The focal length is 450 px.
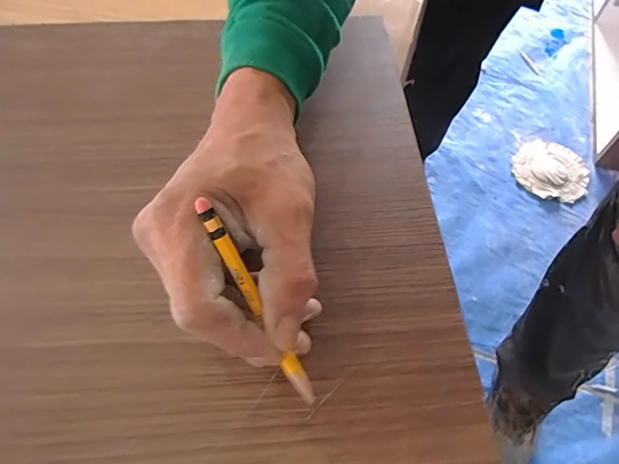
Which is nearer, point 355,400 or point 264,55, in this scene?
point 355,400

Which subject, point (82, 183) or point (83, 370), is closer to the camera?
point (83, 370)

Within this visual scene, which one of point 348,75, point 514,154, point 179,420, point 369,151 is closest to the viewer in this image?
point 179,420

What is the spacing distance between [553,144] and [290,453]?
4.025 ft

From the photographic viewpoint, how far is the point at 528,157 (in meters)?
1.168

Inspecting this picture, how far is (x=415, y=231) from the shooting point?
0.984 feet

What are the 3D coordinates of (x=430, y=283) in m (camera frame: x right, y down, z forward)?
(0.077, 0.033, 0.281)

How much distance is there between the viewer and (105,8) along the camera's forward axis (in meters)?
0.471

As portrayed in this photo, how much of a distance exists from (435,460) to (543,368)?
0.605 meters

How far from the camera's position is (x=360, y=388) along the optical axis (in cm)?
24.6

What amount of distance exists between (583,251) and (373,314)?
0.502m

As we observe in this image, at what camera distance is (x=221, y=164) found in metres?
0.219

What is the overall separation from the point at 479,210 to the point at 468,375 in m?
0.942

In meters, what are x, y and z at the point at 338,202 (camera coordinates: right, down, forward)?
(0.020, -0.020, 0.308)

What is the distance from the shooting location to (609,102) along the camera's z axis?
142.7 centimetres

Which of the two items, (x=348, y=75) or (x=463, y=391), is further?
(x=348, y=75)

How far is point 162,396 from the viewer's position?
244mm

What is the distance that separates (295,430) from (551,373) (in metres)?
0.647

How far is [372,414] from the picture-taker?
9.39 inches

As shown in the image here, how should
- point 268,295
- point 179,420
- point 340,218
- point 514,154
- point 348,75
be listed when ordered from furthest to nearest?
point 514,154
point 348,75
point 340,218
point 179,420
point 268,295

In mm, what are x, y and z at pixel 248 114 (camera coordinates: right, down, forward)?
(-34, -66, 252)

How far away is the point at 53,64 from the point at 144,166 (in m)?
0.141

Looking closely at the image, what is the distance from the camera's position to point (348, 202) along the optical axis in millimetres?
309
